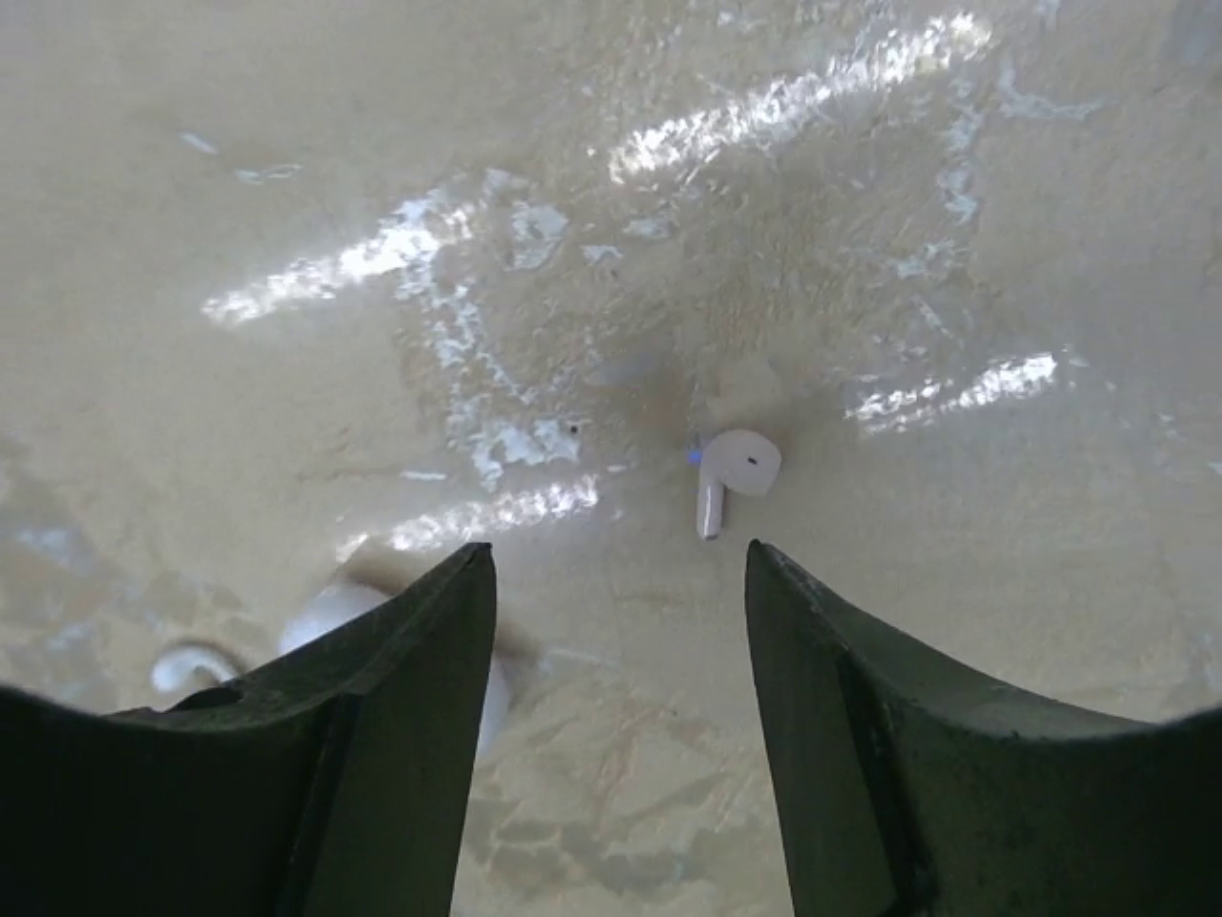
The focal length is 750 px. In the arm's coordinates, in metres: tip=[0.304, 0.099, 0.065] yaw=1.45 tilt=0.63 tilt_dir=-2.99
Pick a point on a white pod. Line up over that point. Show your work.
White pod: pixel (739, 463)
Going straight down, the gripper lands at: (657, 490)
Error right in the picture ≈ 0.021 m
Error up in the picture ≈ 0.009 m
Picture right, in the arm's axes = (cos(yaw), sin(yaw)) = (cos(1.45), sin(1.45)) = (0.121, 0.993)
Picture up, in the arm's axes = (-sin(yaw), cos(yaw)) = (-0.993, 0.121)
Move = error right * picture right + error up * picture up = 0.021 * (0.121, 0.993) + 0.009 * (-0.993, 0.121) = (-0.006, 0.022) m
New position = tip + move = (0.304, 0.099) + (-0.006, 0.022) = (0.298, 0.121) m
Length of the move = sqrt((-0.006)^2 + 0.022^2) = 0.023 m
Lined up to begin with (within 0.02 m)? 0.023 >= 0.02, so no
